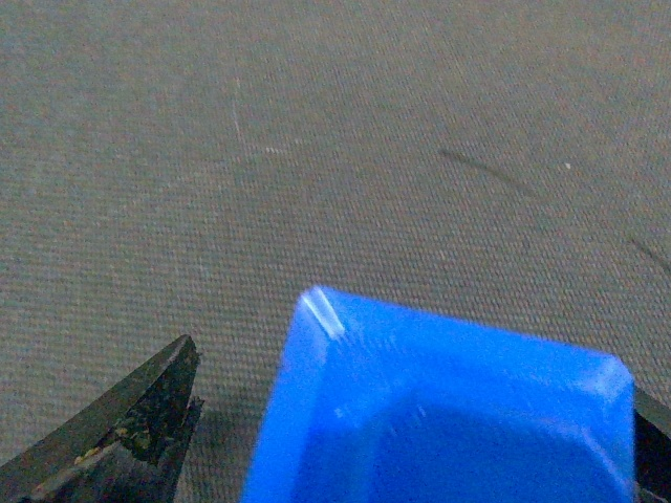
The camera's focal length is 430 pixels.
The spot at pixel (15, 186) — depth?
0.136 m
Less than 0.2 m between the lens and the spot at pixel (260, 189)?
yes
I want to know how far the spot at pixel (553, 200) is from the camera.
0.145 m
